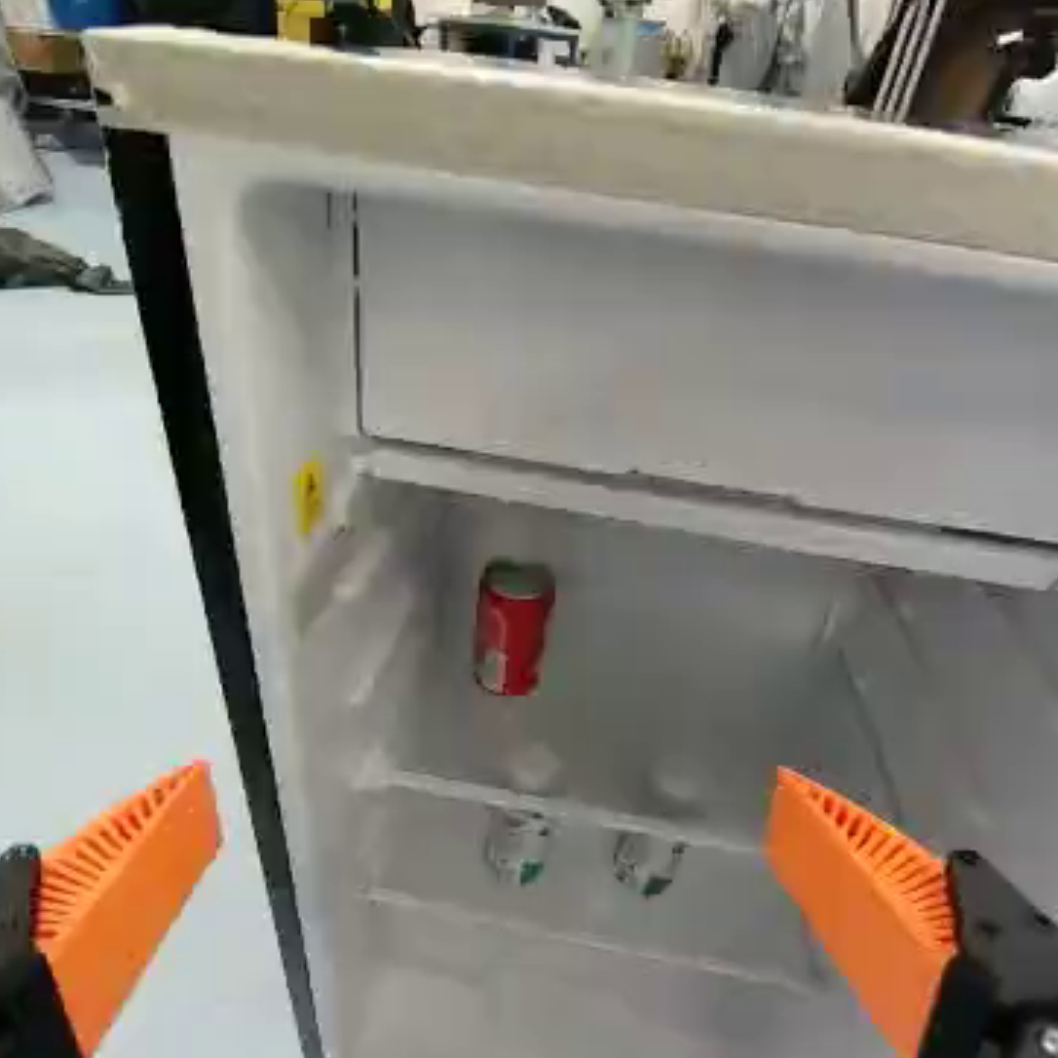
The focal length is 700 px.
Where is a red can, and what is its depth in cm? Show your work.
Position in the image: (515, 588)
Opposite edges: (500, 694), (522, 562)
Apparent size = sqrt((522 - 500)^2 + (694 - 562)^2) = 134 px
Physical size: about 10.7 cm
Depth = focal length * physical size / apparent size = 700 * 10.7 / 134 = 55.9 cm
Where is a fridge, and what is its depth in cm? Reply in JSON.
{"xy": [951, 477], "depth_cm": 30.5}
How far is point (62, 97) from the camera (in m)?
4.57
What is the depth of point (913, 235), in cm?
18.0
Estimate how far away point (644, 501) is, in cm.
34.3
